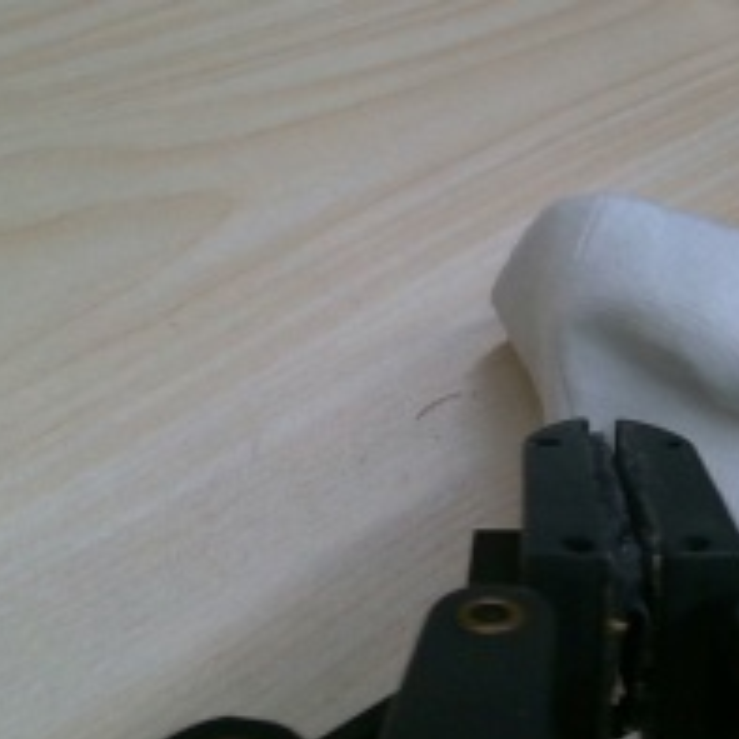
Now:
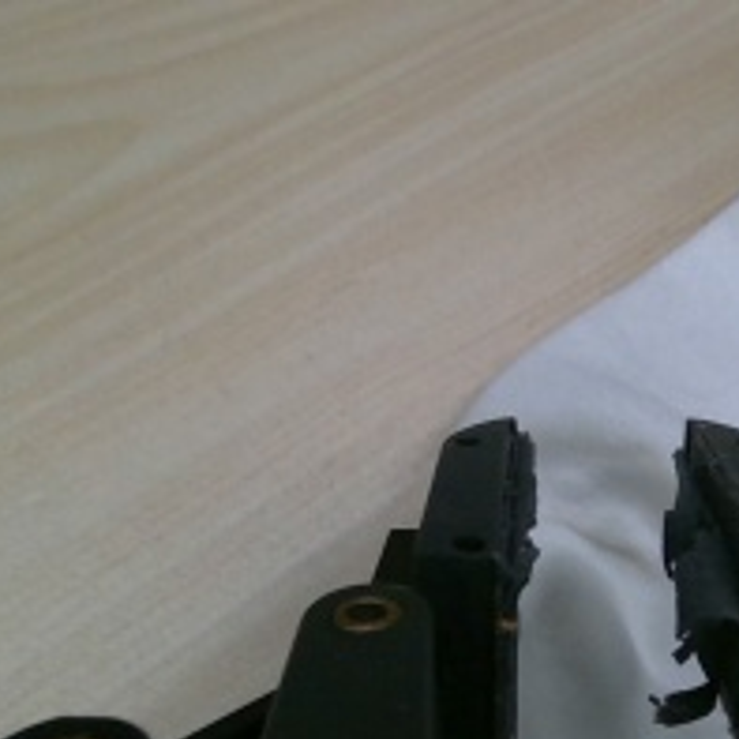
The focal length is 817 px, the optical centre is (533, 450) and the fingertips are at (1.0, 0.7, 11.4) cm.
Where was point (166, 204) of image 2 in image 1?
[261, 292]
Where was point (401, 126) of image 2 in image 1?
[502, 217]
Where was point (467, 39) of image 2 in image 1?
[566, 120]
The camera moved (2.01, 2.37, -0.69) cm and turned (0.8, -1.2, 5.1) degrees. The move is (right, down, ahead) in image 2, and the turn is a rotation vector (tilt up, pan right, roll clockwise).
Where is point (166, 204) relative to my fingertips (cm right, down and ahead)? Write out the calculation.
Same point in image 1: (261, 292)
Lens distortion: small
Corrected for the turn = (261, 292) rotated by (-0.8, 1.2, -5.1) degrees = (268, 329)
Parallax in y = 329 − 204 = 125 px
Pixels from centre = 329 − 450 = -121 px
Depth = (focal length × move down − pixels from centre × move ahead) / parallax = (817 × 2.37 − (-121) × (-0.69)) / 125 = (1936.29 − 83.49) / 125 = 1852.8 / 125 = 14.8 cm
Right of the camera = (x − centre x) × depth / focal length = (166 − 533) × 14.8 / 817 = -6.6 cm
Down from the camera = (y − centre y) × depth / focal length = (204 − 450) × 14.8 / 817 = -4.5 cm
Offset = (right, down, depth) − fingertips = (-6.6, -4.5, 14.8) − (1.0, 0.7, 11.4) = (-7.6, -5.2, 3.4) cm
Between the fingers? no
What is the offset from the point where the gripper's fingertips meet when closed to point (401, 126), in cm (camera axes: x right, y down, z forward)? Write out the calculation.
Same point in image 1: (502, 217)
Lens distortion: small
Corrected for the turn = (502, 217) rotated by (-0.8, 1.2, -5.1) degrees = (499, 232)
Parallax in y = 232 − 126 = 106 px
Pixels from centre = 232 − 450 = -218 px
Depth = (focal length × move down − pixels from centre × move ahead) / parallax = (817 × 2.37 − (-218) × (-0.69)) / 106 = (1936.29 − 150.42) / 106 = 1785.87 / 106 = 16.8 cm
Right of the camera = (x − centre x) × depth / focal length = (401 − 533) × 16.8 / 817 = -2.7 cm
Down from the camera = (y − centre y) × depth / focal length = (126 − 450) × 16.8 / 817 = -6.7 cm
Offset = (right, down, depth) − fingertips = (-2.7, -6.7, 16.8) − (1.0, 0.7, 11.4) = (-3.7, -7.4, 5.4) cm
Between the fingers? no
